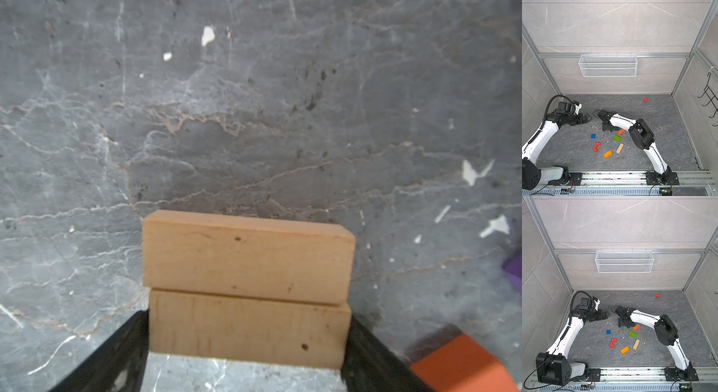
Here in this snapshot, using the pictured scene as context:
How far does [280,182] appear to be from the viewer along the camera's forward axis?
0.089 meters

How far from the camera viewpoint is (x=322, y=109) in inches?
3.35

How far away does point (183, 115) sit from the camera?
0.082 meters

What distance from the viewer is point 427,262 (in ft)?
0.318

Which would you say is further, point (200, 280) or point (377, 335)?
point (377, 335)

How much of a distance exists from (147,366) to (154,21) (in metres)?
0.137

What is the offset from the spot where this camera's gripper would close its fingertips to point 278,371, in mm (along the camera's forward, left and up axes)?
(8, -17, -25)

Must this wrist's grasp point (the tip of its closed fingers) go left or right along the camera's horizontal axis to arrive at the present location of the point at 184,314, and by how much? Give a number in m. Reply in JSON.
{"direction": "left", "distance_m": 0.020}

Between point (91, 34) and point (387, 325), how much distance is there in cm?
16.2

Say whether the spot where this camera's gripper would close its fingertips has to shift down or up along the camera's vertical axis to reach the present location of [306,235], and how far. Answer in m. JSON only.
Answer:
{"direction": "up", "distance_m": 0.038}

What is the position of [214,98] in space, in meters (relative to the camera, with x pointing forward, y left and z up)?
(0.082, 0.018, 0.035)

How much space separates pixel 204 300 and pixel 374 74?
10.0 cm

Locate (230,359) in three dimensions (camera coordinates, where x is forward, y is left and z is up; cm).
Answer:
(8.2, 1.2, -5.8)

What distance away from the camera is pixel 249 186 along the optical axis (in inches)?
3.47

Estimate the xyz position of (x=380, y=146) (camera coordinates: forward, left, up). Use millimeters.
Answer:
(89, -45, 18)

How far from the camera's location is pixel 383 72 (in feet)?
0.277

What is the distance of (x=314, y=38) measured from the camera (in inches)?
3.19

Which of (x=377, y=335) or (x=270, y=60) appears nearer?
(x=270, y=60)

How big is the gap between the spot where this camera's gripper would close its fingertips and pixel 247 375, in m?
0.028

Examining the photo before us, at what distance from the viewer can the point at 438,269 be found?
0.098 meters

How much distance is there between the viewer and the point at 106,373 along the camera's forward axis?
0.061 meters

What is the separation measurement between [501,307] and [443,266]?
0.032m

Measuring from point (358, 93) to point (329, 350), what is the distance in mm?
90

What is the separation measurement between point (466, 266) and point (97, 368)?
140mm
